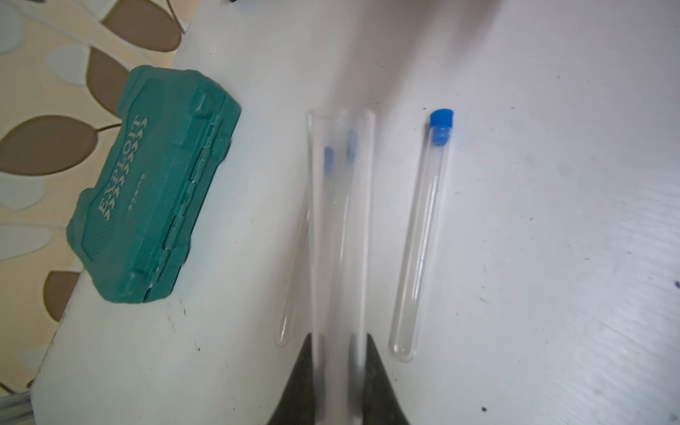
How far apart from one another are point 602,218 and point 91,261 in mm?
440

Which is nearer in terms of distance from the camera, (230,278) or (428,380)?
(428,380)

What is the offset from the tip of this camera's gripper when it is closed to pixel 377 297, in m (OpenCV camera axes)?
(0.027, 0.008, 0.077)

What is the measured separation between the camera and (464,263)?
15.2cm

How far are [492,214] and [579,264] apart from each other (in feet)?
0.15

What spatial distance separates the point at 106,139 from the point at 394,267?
0.48 metres

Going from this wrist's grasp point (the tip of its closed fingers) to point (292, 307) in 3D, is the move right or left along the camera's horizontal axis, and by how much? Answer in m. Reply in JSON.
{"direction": "left", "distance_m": 0.040}

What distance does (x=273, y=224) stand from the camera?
22.7cm

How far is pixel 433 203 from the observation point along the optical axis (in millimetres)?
167

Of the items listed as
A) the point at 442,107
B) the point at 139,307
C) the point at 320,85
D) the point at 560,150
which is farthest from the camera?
the point at 139,307

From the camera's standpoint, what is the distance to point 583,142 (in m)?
0.14

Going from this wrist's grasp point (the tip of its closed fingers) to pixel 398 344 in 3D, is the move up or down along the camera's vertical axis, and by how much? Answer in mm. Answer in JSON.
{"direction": "down", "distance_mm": 34}

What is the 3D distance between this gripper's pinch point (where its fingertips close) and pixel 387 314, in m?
0.08

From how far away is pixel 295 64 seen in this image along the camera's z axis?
10.06 inches

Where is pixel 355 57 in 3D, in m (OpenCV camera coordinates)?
(0.014, -0.135, 0.222)

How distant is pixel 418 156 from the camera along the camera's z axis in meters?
0.18

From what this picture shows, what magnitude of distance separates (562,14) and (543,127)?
0.242 ft

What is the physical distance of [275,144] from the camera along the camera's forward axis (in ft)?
0.81

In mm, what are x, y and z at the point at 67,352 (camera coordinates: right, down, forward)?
(-410, 199, 357)

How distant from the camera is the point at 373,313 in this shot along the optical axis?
0.17 m

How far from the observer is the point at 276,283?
21.3 cm

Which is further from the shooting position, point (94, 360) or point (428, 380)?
point (94, 360)

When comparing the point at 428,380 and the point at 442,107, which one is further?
the point at 442,107

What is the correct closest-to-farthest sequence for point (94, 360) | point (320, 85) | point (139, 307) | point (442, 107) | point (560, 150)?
point (560, 150), point (442, 107), point (320, 85), point (139, 307), point (94, 360)

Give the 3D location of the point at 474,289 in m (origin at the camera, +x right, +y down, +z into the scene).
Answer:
(0.084, 0.045, 0.147)

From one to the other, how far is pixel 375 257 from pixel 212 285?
0.586 feet

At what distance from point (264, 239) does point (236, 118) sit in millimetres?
142
